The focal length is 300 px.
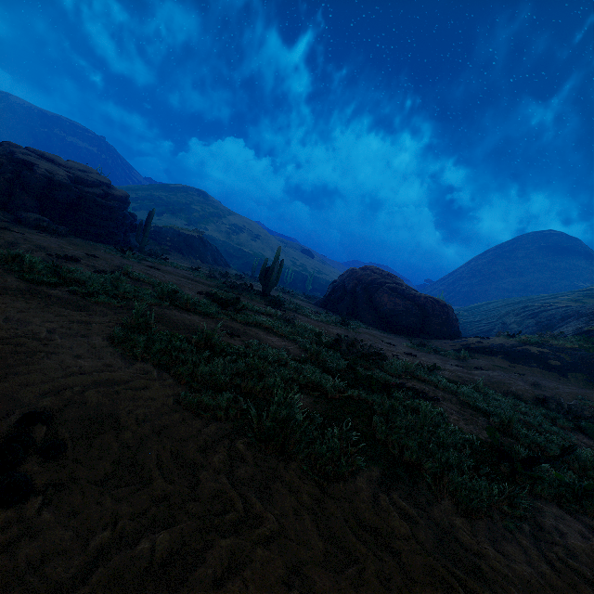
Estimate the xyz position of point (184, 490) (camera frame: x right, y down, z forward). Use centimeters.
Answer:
(-72, 124, 191)

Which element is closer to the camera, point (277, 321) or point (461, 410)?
point (461, 410)

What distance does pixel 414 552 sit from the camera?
6.44ft

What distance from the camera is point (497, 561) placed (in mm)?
2119

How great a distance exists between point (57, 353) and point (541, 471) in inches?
246

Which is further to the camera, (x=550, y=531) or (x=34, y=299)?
(x=34, y=299)

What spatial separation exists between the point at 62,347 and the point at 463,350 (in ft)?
53.3

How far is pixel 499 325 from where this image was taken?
38.5 m

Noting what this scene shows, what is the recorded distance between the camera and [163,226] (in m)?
35.5

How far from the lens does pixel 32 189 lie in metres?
16.3

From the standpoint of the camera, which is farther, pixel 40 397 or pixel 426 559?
pixel 40 397

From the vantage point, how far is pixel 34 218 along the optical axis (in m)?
14.9

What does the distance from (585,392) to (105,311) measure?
16701 millimetres

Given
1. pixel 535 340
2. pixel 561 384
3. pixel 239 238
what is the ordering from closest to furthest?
pixel 561 384 < pixel 535 340 < pixel 239 238

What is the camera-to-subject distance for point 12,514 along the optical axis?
55.8 inches

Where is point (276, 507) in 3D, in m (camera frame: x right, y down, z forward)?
(-0.14, 1.42, 2.01)

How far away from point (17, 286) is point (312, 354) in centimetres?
531

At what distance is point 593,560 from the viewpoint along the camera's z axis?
2.52m

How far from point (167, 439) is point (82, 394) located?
3.03 ft

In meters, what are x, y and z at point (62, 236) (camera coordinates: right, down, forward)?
(-12.06, -3.13, 15.28)

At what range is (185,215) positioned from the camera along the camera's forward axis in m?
68.6

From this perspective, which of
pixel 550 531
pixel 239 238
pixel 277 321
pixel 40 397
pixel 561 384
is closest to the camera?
pixel 40 397

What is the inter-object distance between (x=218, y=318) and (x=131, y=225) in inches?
868
